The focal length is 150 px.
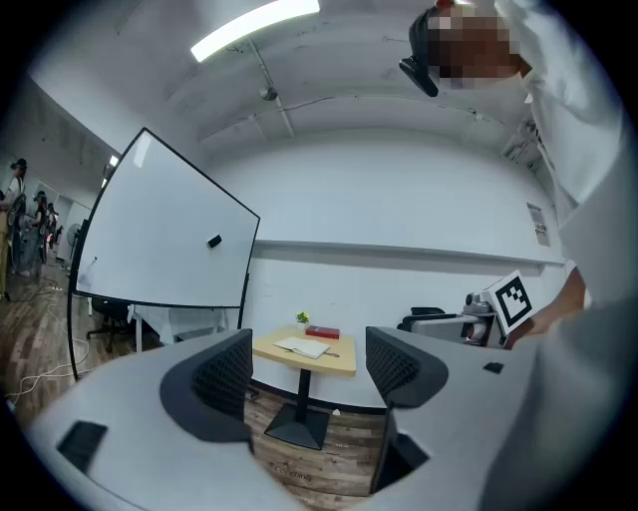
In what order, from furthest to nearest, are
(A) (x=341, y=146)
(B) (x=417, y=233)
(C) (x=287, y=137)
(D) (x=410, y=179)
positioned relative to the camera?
(C) (x=287, y=137), (A) (x=341, y=146), (D) (x=410, y=179), (B) (x=417, y=233)

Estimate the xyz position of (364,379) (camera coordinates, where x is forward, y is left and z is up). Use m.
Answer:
(1.011, -0.385, -1.034)

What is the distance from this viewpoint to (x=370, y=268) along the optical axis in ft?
4.170

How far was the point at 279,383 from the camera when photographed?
1.122 m

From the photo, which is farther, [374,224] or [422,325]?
[374,224]

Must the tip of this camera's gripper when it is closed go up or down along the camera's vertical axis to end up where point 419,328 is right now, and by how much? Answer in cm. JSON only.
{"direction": "down", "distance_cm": 4.4}

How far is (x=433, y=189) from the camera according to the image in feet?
3.855

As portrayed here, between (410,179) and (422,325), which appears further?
(410,179)

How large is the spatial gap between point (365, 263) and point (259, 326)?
117.5cm

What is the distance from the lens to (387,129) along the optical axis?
149.5 cm

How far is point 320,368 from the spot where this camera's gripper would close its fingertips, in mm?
668

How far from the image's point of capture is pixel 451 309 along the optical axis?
1013mm

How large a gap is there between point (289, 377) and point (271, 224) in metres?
1.460

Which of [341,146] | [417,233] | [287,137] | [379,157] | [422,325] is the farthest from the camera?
[287,137]

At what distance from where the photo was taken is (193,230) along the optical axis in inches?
32.43

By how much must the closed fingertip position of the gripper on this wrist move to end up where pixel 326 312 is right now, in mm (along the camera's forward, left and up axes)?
(1144, -65, -446)

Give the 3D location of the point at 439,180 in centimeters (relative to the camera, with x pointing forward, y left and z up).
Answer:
(118.3, -122.2, 76.1)

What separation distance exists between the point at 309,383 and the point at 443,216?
171.5 cm

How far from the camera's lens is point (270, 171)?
1.679m

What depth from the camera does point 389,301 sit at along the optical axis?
3.817 feet

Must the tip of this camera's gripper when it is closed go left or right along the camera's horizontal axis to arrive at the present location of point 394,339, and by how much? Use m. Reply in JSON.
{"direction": "right", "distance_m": 0.031}

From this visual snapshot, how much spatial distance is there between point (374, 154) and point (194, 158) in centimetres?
286.3

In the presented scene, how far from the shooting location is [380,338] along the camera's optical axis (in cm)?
7.3

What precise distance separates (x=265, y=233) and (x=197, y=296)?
82.0 cm

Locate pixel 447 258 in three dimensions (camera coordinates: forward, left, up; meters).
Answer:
(1.129, -1.180, -0.033)

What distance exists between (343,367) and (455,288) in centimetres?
121.0

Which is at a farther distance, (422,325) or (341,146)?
(341,146)
